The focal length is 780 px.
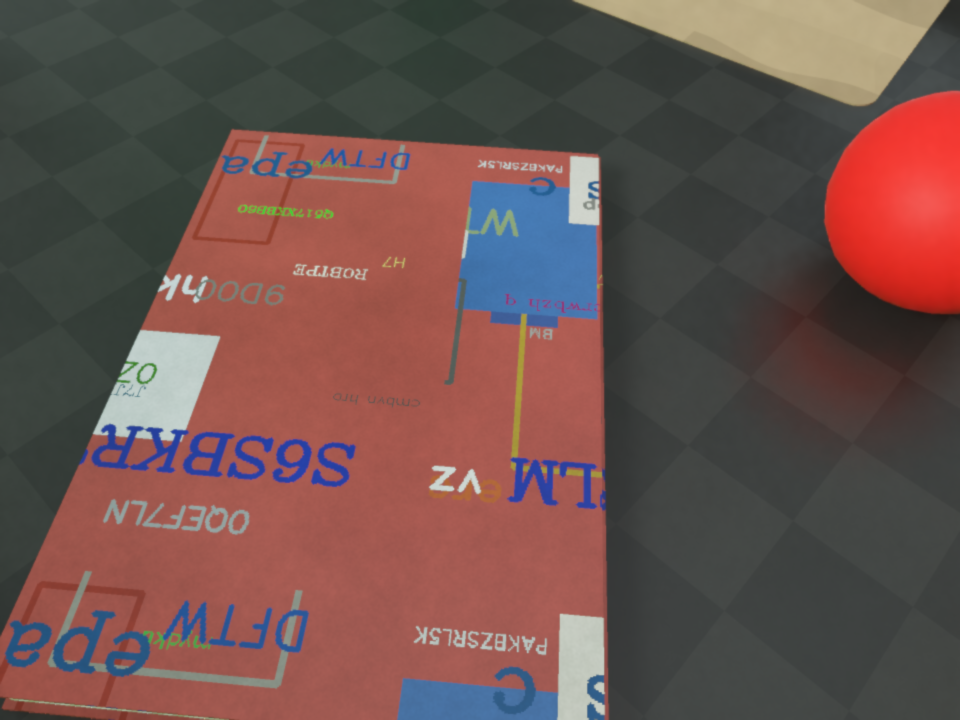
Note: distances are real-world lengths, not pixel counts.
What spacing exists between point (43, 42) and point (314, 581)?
29.8 cm

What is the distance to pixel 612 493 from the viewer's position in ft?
0.711

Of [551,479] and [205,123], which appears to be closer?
[551,479]

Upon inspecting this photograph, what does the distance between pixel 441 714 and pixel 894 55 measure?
1.131 feet

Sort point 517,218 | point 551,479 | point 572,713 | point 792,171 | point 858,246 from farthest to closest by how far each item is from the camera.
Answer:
point 792,171
point 517,218
point 858,246
point 551,479
point 572,713

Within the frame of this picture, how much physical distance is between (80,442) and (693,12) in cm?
32.5

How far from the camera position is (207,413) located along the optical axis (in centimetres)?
21.5

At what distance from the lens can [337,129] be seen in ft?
1.032

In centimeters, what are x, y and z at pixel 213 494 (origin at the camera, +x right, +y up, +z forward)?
(-6.8, -3.4, 20.0)

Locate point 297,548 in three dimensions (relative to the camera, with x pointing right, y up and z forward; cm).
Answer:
(-4.5, -4.6, 19.1)

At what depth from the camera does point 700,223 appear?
284 millimetres

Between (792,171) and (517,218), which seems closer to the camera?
(517,218)

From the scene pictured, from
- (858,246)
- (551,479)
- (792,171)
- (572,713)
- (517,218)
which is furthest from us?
(792,171)

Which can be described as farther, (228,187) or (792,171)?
(792,171)

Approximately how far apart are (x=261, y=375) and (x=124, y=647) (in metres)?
0.078

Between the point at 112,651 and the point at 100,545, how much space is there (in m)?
0.027

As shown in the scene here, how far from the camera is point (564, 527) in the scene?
196 millimetres

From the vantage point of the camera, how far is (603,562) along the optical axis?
0.628 feet

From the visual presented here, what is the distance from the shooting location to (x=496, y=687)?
0.172 m

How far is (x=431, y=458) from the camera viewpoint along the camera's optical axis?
207 mm

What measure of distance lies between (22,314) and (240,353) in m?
0.083

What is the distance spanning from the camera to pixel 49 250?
0.270 meters

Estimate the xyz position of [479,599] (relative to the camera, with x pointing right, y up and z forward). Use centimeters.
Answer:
(0.0, -5.7, 18.4)
